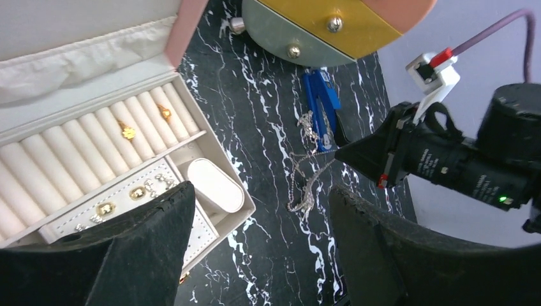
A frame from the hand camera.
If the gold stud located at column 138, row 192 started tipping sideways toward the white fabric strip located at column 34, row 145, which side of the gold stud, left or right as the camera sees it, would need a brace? left
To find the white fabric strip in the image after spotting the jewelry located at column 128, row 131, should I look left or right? left
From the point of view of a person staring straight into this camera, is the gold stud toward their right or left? right
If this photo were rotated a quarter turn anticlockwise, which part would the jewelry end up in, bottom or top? bottom
